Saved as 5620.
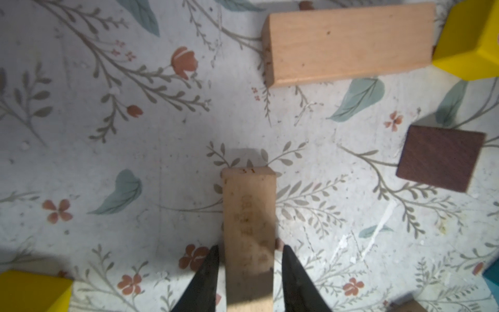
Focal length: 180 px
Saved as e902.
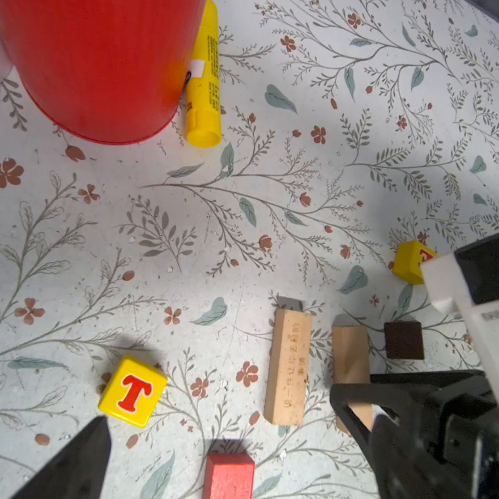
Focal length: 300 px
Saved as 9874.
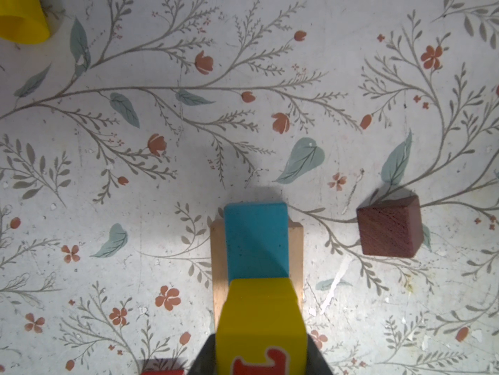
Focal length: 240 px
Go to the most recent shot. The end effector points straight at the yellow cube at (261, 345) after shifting 0.2 centimetres to the right and 2.0 centimetres up.
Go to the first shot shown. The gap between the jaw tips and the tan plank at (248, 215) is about 2.7 centimetres.
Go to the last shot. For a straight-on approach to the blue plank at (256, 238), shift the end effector 0.1 centimetres to the right and 2.8 centimetres up.
